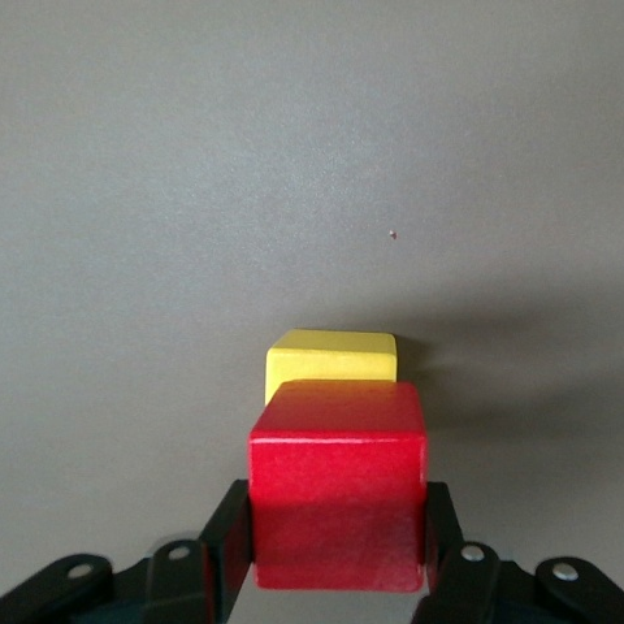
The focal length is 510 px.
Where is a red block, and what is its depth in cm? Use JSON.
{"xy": [336, 447], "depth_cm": 14.2}
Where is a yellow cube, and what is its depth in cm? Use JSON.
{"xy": [307, 354], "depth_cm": 19.4}
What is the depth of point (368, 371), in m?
0.194
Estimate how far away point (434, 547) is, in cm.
12.5
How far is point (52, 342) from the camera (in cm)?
23.8
